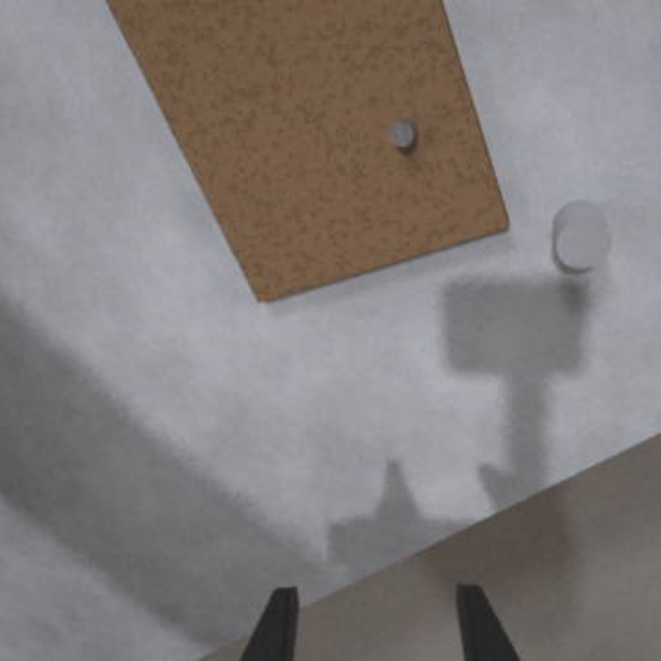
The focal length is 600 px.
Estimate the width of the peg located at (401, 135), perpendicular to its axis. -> 0.7 cm
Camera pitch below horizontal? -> 58 degrees
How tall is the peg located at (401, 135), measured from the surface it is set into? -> 0.9 cm
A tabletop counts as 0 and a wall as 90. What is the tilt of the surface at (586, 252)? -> 0 degrees
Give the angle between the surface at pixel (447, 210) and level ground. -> 0 degrees
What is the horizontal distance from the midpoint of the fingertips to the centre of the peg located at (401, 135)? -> 7.4 cm
